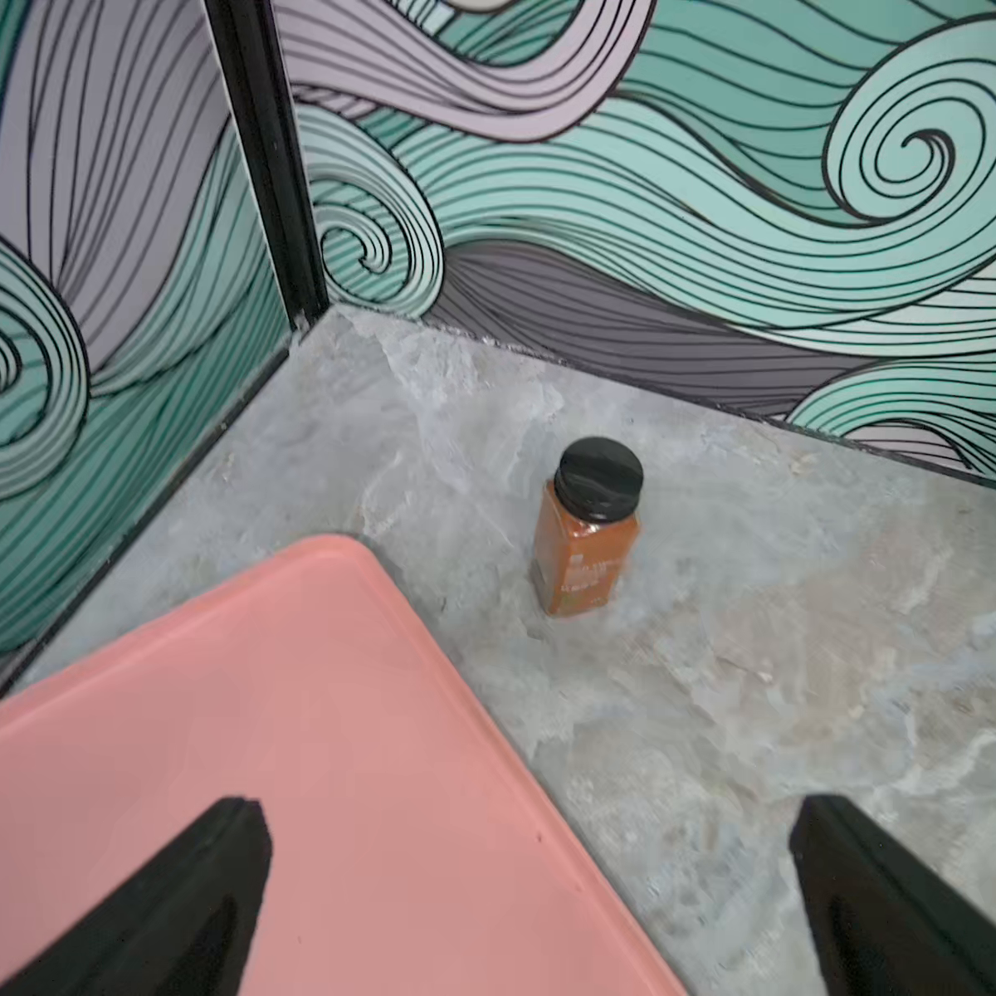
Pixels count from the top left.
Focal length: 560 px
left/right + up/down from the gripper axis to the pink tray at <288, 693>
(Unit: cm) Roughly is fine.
Left: 13 cm, down: 13 cm.
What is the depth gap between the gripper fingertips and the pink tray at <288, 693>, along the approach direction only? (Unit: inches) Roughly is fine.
6 in.
